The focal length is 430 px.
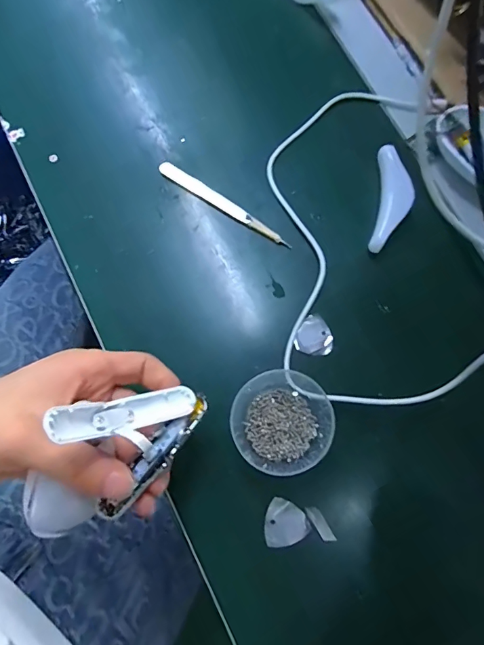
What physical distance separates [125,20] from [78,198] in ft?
0.59

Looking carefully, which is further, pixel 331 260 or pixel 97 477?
pixel 331 260

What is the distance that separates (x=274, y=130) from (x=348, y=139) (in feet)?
0.21

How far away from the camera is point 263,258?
1.137 feet

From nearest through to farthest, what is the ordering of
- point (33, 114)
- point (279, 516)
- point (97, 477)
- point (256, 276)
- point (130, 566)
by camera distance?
point (97, 477) < point (279, 516) < point (256, 276) < point (33, 114) < point (130, 566)

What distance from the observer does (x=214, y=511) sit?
31.7 centimetres

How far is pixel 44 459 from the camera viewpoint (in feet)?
0.72

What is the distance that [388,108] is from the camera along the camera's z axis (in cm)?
37.2

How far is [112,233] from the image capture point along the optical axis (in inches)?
13.87

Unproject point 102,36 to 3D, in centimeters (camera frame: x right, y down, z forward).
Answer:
(-12.8, -26.2, 39.5)

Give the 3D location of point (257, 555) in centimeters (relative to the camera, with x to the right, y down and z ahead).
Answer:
(1.2, 17.5, 32.4)

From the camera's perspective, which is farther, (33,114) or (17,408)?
(33,114)

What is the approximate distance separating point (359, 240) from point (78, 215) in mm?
230

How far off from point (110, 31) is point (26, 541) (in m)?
0.46

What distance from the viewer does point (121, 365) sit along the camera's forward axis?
0.27m

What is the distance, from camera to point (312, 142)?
36.5 cm

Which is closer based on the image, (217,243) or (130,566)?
(217,243)

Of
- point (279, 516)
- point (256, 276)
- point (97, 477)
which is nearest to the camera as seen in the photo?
point (97, 477)

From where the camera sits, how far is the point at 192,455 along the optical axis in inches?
12.26

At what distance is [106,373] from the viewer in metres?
0.26

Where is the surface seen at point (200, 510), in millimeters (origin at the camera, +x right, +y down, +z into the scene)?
(-30, 138, 316)

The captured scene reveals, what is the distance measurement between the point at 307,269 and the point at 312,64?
0.19m

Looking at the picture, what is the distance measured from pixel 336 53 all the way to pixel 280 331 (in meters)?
0.26
